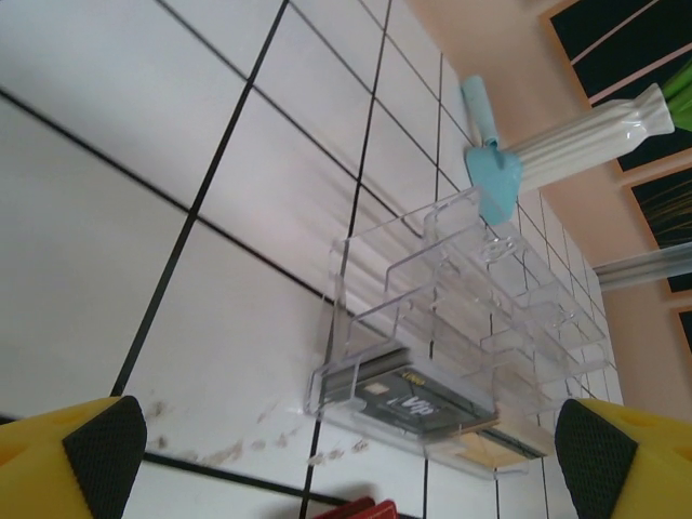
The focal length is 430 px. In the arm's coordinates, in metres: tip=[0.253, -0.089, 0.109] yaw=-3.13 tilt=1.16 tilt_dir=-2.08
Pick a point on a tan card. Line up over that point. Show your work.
Tan card: pixel (489, 450)
Where the gripper would land: (140, 437)
Error right in the picture ≈ 0.218 m
Error up in the picture ≈ 0.002 m
Picture right, in the arm's axes = (cos(yaw), sin(yaw)) = (cos(-3.13), sin(-3.13)) = (-1.000, -0.012)
Picture up, in the arm's axes = (-sin(yaw), cos(yaw)) = (0.012, -1.000)
Move = error right * picture right + error up * picture up = 0.218 * (-1.000, -0.012) + 0.002 * (0.012, -1.000) = (-0.218, -0.005) m
Goal = tip + move = (0.253, -0.089) + (-0.218, -0.005) = (0.035, -0.094) m
Length of the move = sqrt((-0.218)^2 + (-0.005)^2) = 0.218 m
Lined up before the move (within 0.02 m)? 0.218 >= 0.02, so no
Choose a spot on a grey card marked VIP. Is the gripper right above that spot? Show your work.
Grey card marked VIP: pixel (422, 403)
Where the gripper would land: (140, 437)
Error right in the picture ≈ 0.130 m
Error up in the picture ≈ 0.022 m
Picture right, in the arm's axes = (cos(yaw), sin(yaw)) = (cos(-3.13), sin(-3.13)) = (-1.000, -0.012)
Picture up, in the arm's axes = (-sin(yaw), cos(yaw)) = (0.012, -1.000)
Move = error right * picture right + error up * picture up = 0.130 * (-1.000, -0.012) + 0.022 * (0.012, -1.000) = (-0.130, -0.024) m
Goal = tip + move = (0.253, -0.089) + (-0.130, -0.024) = (0.123, -0.113) m
Length of the move = sqrt((-0.130)^2 + (-0.024)^2) = 0.132 m
Lined up (within 0.02 m)? 0.132 >= 0.02, so no
